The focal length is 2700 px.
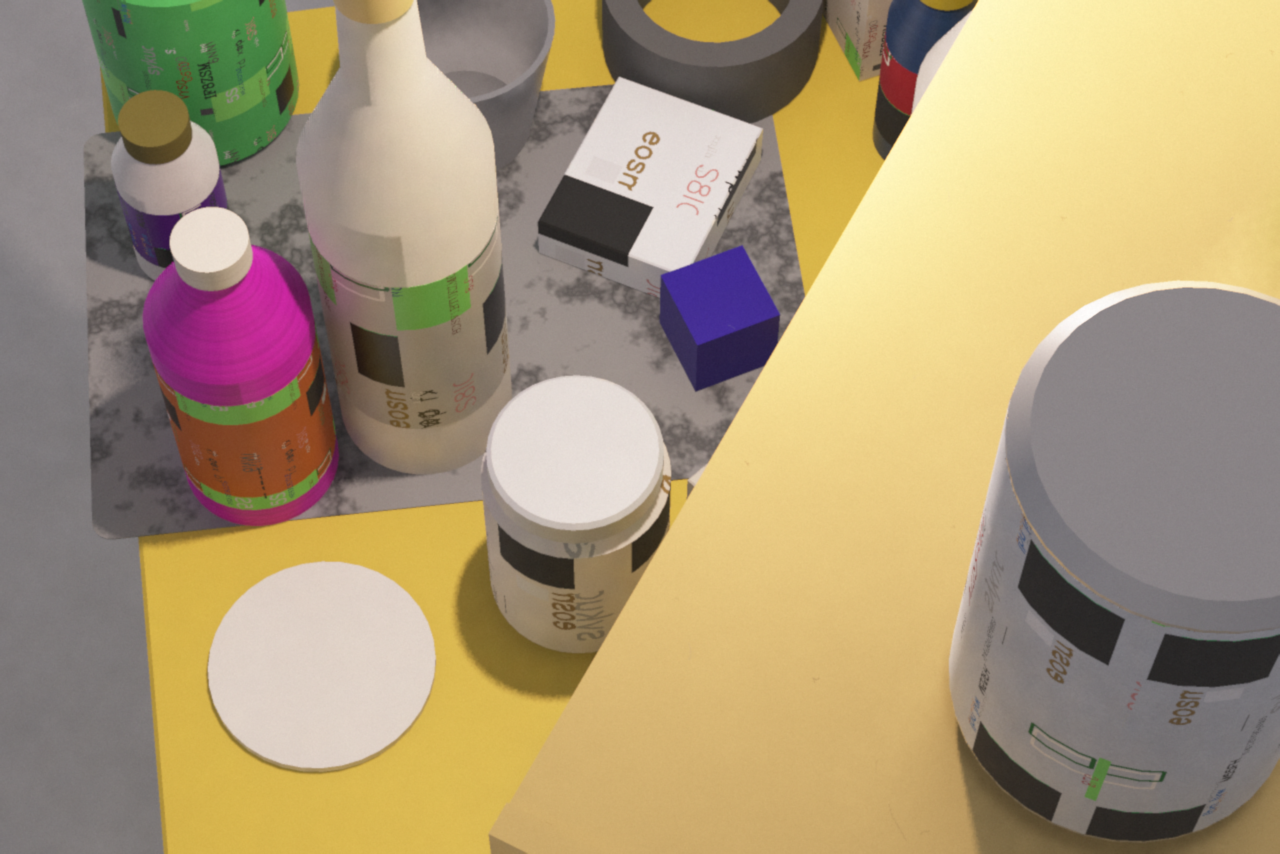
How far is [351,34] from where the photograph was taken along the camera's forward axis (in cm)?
95.4

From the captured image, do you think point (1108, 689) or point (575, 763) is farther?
point (575, 763)

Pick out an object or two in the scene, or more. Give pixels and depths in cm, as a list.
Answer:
- bottle [162,173]: 116.1 cm
- cube [718,318]: 117.2 cm

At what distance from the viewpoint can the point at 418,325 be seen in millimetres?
1073

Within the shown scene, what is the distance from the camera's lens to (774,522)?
1.994ft

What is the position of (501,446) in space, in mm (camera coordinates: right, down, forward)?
(-54, 8, 1057)

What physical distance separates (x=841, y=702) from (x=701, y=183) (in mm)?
661

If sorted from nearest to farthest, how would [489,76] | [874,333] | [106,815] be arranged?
[874,333], [489,76], [106,815]

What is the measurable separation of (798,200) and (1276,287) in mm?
622

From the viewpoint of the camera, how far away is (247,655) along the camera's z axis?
3.712 feet

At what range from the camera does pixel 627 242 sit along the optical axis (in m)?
1.208

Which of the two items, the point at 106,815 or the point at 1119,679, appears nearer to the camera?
the point at 1119,679

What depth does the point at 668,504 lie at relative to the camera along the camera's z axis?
107.9 cm

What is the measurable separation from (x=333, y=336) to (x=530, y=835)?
1.858 feet

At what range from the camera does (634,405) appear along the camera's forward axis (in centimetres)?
106.7

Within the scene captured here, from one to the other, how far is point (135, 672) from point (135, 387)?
709mm

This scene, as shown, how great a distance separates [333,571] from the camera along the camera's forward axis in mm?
1151

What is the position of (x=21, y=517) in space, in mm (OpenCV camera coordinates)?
(-443, 65, 1932)
